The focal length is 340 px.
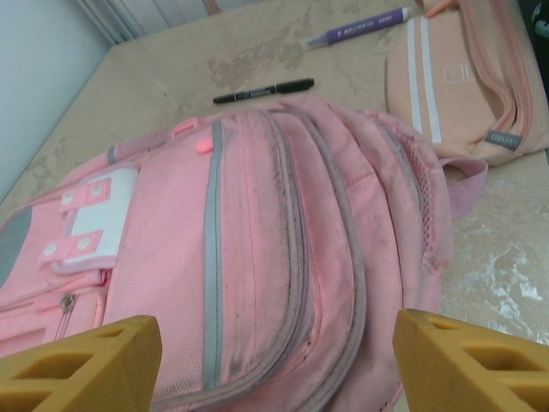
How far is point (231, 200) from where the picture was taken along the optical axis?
0.732 ft

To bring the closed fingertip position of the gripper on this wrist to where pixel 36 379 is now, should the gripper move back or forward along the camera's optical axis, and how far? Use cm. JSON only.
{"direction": "back", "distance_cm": 3.3}

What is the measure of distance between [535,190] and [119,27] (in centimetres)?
84.1

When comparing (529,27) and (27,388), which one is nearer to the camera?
(27,388)

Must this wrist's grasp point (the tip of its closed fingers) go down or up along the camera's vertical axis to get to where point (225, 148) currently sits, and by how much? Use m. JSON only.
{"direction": "up", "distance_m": 0.076}

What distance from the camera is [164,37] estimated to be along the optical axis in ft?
2.15

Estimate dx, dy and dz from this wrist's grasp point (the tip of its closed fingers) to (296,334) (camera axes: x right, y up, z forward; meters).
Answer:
(0.012, -0.031, 0.074)

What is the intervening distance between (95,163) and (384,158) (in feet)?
1.13

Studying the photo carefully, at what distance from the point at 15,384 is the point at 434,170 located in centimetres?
22.6

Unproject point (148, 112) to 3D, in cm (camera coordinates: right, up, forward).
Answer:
(-18.8, 14.0, 51.1)

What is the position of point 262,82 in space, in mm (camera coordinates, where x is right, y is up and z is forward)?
(-11, 160, 443)

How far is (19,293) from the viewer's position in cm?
27.6

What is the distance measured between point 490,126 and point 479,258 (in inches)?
4.67

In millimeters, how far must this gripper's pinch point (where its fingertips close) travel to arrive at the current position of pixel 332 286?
92

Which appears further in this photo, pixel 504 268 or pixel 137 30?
pixel 137 30

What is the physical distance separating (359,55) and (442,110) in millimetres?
140

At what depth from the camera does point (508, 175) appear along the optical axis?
0.828 feet

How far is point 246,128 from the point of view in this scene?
0.26 meters

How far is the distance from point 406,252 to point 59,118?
27.03 inches

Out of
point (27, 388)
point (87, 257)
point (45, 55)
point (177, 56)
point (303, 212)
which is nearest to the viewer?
point (27, 388)

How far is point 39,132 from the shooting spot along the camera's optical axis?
0.66 meters

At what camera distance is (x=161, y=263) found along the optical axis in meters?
0.23

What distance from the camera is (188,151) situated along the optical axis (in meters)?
0.29

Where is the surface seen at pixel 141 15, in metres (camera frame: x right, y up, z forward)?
(-0.284, 0.411, 0.724)

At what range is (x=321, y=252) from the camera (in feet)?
0.63

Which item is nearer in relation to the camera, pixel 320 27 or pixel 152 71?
pixel 320 27

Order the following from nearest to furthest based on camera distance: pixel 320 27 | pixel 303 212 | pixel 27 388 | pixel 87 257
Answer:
pixel 27 388 → pixel 303 212 → pixel 87 257 → pixel 320 27
